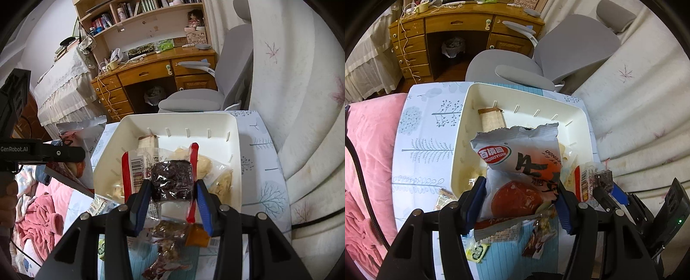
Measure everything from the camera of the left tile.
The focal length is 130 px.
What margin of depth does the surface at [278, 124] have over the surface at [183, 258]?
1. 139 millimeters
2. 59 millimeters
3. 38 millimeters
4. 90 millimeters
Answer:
4
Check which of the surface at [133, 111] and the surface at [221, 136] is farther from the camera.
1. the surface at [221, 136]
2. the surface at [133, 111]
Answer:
2
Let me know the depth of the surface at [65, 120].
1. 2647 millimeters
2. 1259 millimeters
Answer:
2
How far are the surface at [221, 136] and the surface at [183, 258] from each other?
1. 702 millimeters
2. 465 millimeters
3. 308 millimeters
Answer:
3
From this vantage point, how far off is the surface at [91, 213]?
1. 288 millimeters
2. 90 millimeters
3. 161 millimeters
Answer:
1
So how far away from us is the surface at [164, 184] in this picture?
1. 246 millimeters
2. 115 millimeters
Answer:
2
